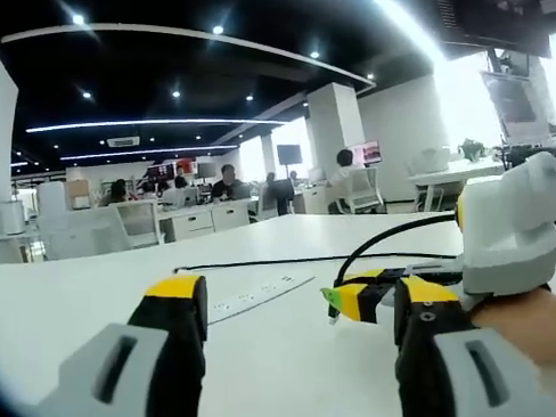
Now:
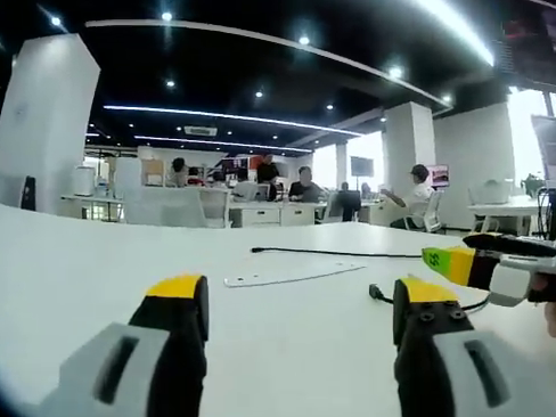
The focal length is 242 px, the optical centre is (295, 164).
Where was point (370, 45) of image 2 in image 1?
[288, 28]
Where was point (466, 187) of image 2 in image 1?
[401, 159]
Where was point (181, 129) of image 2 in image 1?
[105, 142]
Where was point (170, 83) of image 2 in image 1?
[88, 95]
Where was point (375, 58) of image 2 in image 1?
[293, 42]
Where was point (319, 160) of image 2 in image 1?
[245, 154]
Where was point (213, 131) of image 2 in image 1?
[136, 140]
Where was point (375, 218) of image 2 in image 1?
[311, 205]
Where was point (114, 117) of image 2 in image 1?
[38, 141]
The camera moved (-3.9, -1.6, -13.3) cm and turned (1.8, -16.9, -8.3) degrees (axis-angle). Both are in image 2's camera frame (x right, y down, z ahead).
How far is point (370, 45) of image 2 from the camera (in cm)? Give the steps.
Same point in image 1: (288, 28)
Lens distortion: too large to triangulate
Estimated depth ≈ 291.9 cm
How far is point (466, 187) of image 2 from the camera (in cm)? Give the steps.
Same point in image 1: (401, 159)
Lens distortion: too large to triangulate
Estimated depth ≈ 432.3 cm
